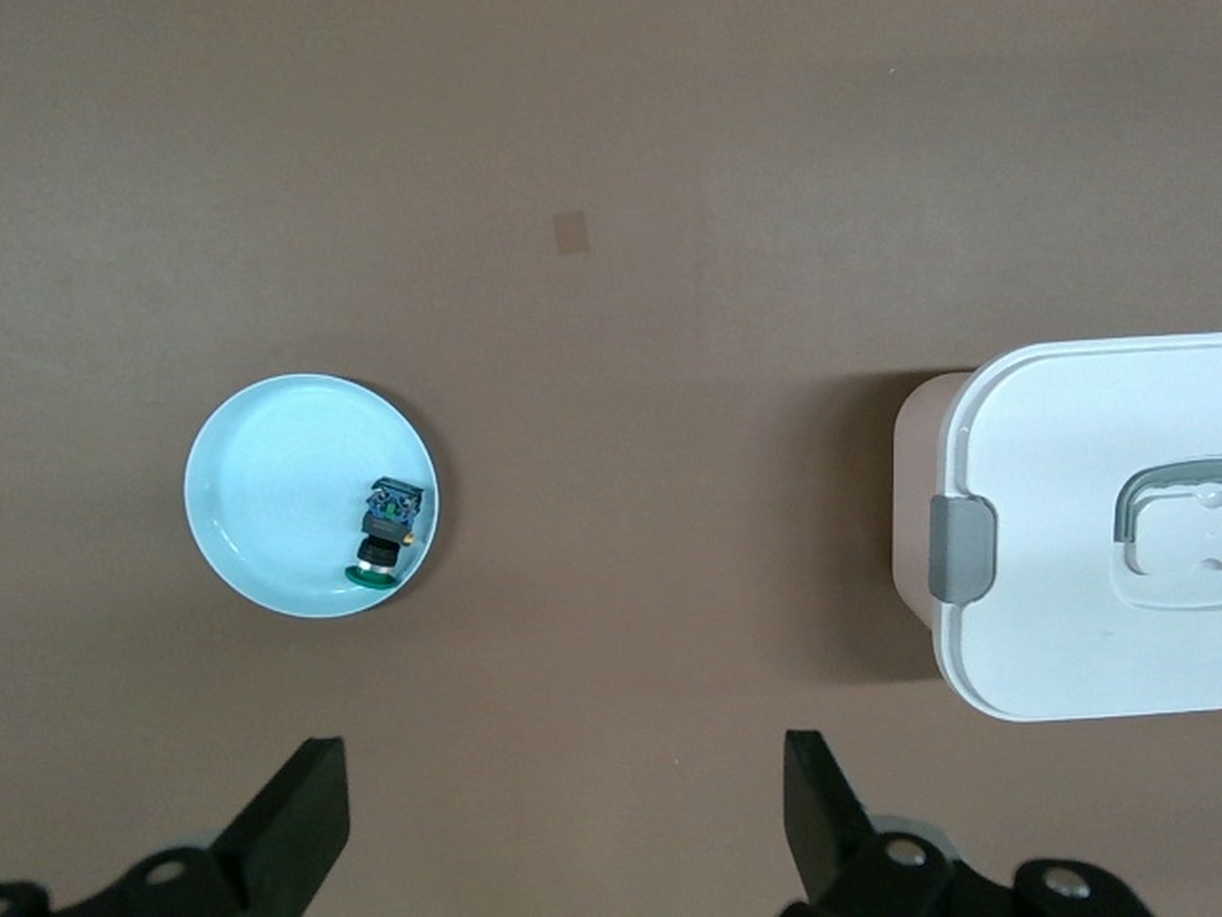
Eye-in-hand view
the pale blue plate width estimate: 7 in
the pale blue plate depth estimate: 22 in
